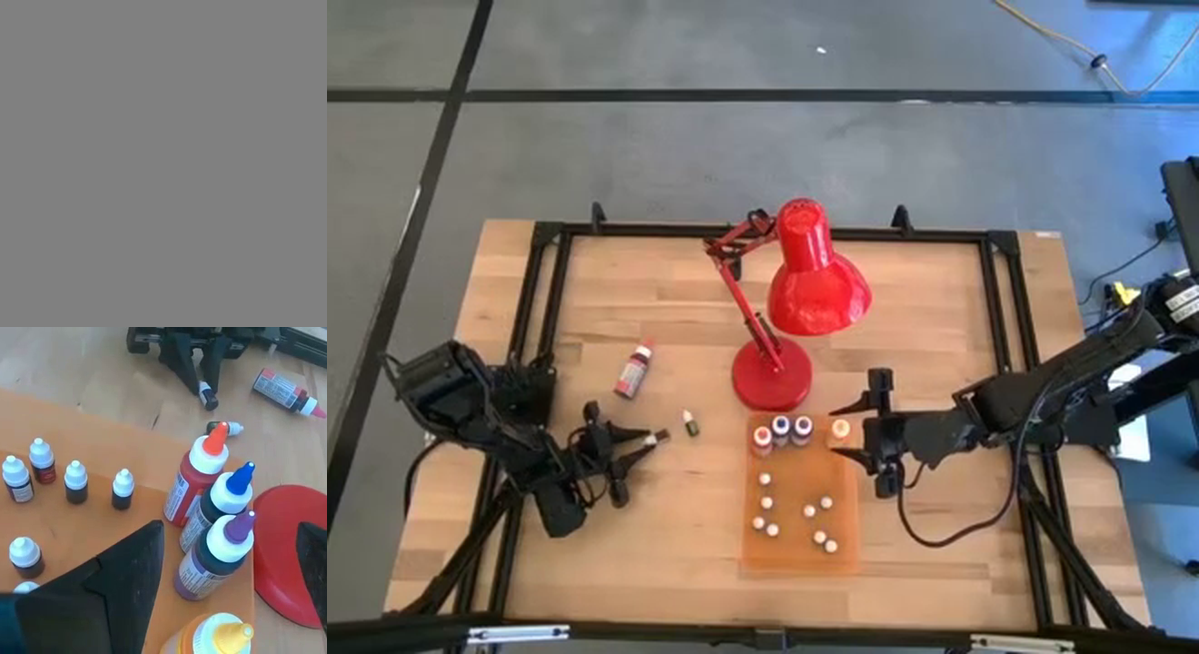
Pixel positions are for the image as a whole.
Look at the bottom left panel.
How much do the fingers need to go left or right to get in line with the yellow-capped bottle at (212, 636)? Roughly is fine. Something like 5 millimetres to the left.
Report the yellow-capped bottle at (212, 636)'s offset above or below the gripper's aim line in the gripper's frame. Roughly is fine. I'd say 62 millimetres down.
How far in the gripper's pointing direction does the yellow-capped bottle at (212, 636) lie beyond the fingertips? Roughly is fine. Looks like 14 millimetres.
